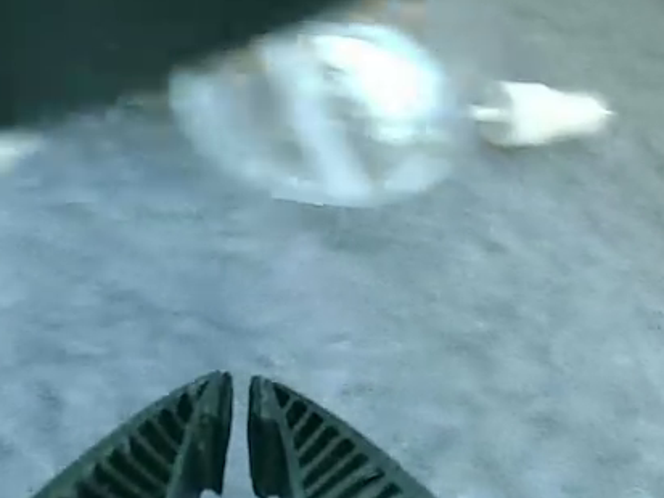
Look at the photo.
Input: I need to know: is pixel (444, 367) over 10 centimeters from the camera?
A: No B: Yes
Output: B
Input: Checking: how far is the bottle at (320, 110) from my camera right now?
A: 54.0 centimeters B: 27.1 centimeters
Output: B
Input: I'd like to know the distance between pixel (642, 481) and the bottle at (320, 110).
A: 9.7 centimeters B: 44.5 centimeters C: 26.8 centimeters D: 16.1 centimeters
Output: D
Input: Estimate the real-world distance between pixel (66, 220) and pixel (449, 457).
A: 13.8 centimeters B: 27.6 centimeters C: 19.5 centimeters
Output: A
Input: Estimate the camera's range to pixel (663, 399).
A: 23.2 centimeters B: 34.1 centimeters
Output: A
